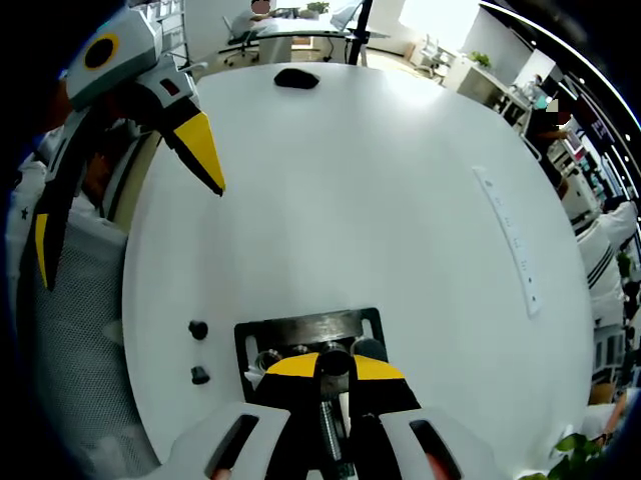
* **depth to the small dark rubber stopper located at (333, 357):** 11.1 centimeters
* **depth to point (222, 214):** 21.5 centimeters
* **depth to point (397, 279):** 21.8 centimeters
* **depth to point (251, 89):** 32.1 centimeters
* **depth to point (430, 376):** 18.5 centimeters
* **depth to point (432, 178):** 28.5 centimeters
